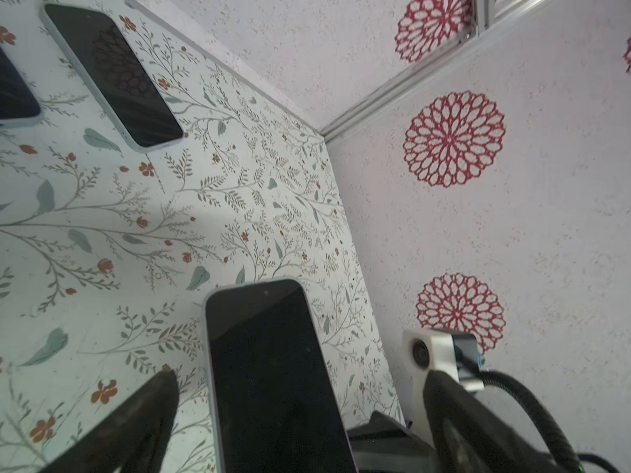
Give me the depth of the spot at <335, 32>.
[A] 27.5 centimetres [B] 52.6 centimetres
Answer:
B
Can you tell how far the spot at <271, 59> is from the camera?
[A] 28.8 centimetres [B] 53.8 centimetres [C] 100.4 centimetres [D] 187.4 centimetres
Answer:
B
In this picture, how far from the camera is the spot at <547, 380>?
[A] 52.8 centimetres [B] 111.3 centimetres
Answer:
A
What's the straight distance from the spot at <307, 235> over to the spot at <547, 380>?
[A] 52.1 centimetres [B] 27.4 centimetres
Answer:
A
